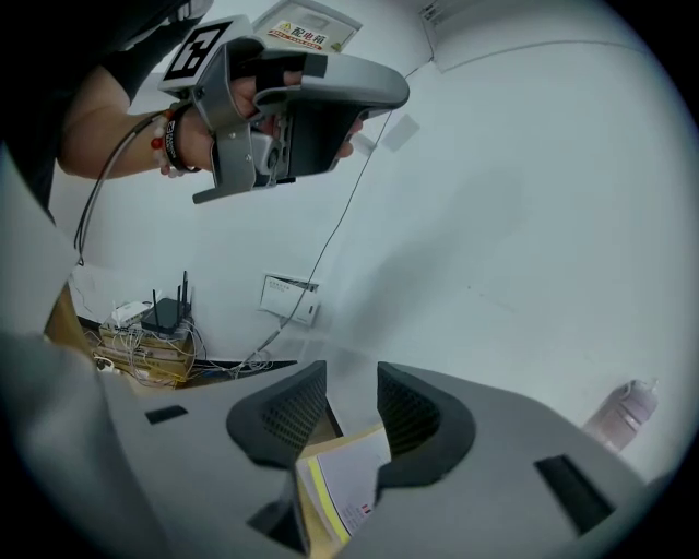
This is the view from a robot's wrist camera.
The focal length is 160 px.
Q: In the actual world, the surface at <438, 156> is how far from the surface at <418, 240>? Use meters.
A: That's roughly 0.365 m.
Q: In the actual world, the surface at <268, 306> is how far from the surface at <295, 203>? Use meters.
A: That's roughly 0.536 m.
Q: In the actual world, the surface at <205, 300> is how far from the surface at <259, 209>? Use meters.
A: That's roughly 0.531 m.
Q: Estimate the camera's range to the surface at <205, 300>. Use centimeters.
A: I'd say 66.9 cm.
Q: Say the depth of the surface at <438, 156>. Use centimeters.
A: Estimated at 51.6 cm.
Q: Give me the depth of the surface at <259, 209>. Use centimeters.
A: The surface at <259, 209> sits about 65.1 cm away.
